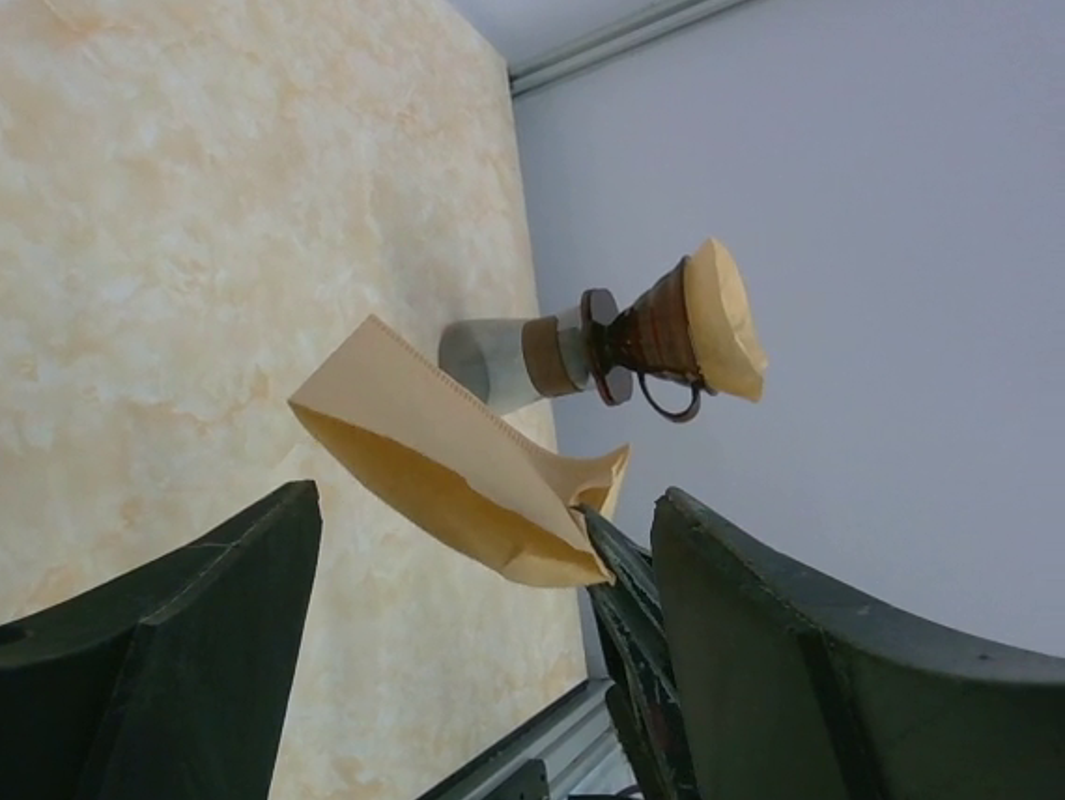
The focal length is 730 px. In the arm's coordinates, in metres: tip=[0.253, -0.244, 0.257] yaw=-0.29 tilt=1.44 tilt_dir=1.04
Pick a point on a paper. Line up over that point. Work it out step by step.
Paper: pixel (411, 434)
Spot straight below the gripper: (481, 506)
Offset right in the picture ≈ -0.020 m
Offset up in the picture ≈ 0.009 m
Picture right, in the arm's axes = (cos(yaw), sin(yaw)) = (cos(-0.29), sin(-0.29)) = (0.958, -0.286)
Picture up, in the arm's axes = (-sin(yaw), cos(yaw)) = (0.286, 0.958)
Move = offset right × picture right + offset up × picture up = -0.020 × (0.958, -0.286) + 0.009 × (0.286, 0.958) = (-0.017, 0.014) m
Target = tip + move = (0.253, -0.244) + (-0.017, 0.014) = (0.236, -0.230) m
Length of the move = √((-0.017)² + 0.014²) = 0.022 m
Lined up before the move (within 0.02 m)? 0.022 ≥ 0.02, so no
